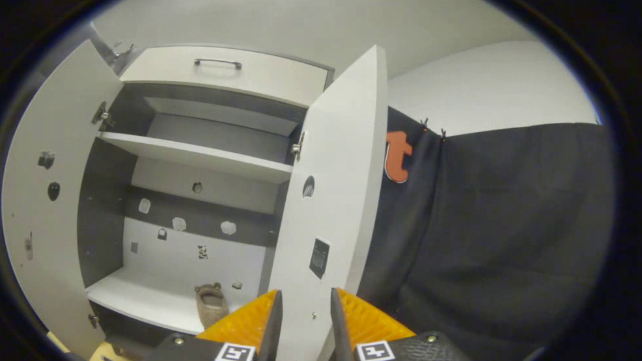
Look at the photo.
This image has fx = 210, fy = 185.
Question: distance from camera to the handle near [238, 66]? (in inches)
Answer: 15 inches.

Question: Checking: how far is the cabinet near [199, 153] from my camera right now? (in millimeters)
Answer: 372 millimeters.

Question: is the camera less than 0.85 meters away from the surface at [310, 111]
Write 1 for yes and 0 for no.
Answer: 1

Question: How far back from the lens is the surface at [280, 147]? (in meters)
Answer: 0.68 meters.

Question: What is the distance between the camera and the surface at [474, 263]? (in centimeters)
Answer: 61 centimeters.

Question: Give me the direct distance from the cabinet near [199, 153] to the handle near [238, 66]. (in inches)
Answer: 9 inches.

